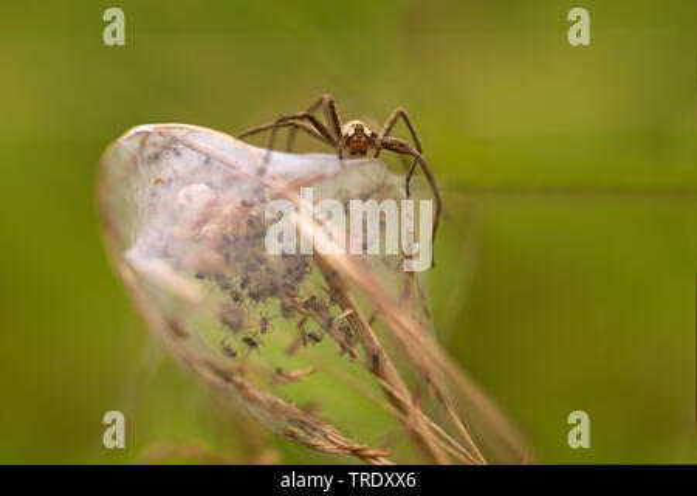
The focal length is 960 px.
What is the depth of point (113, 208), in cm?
17.0
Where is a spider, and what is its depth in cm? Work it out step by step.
Pixel: (352, 140)
Edges: (243, 132), (429, 166)
Span in pixels = √((429 − 243)² + (166 − 132)²) = 189 px
Physical span ≈ 3.3 cm
Depth = focal length × physical span / span in pixels = 960 × 3.3 / 189 = 16.8 cm
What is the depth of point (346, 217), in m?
0.15
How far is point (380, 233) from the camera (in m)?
0.15
